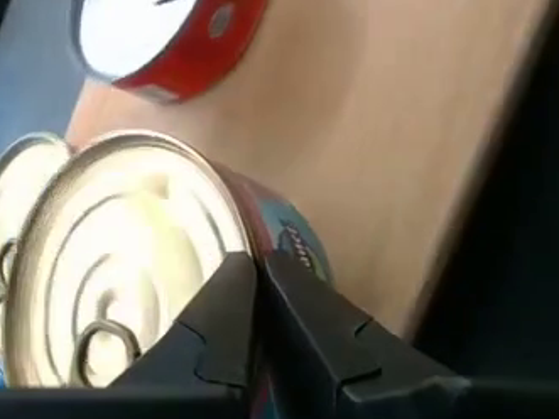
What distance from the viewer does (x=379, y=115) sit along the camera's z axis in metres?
0.170

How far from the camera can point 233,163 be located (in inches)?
7.89

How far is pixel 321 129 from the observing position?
181 mm

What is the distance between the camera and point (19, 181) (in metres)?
0.211

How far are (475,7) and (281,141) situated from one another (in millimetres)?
71

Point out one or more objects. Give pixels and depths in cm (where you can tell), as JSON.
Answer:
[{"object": "silver-lidded tin", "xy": [122, 272], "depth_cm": 12.5}, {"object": "gold lid", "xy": [4, 264]}]

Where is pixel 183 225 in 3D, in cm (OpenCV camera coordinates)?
(-2.1, 0.3, 11.9)

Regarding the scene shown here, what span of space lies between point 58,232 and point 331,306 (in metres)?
0.087

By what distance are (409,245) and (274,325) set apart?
8.0 centimetres

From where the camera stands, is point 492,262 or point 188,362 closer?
point 188,362

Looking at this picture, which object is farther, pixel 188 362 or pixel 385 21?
pixel 385 21

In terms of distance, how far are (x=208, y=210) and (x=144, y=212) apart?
19 millimetres

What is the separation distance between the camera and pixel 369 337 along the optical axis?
0.073 meters

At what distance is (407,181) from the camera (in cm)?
16.2

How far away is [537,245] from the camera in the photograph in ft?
0.601

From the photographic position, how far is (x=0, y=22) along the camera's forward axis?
240.2cm

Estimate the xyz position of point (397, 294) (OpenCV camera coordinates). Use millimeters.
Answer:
(32, 24, 160)

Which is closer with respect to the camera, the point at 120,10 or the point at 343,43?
the point at 343,43
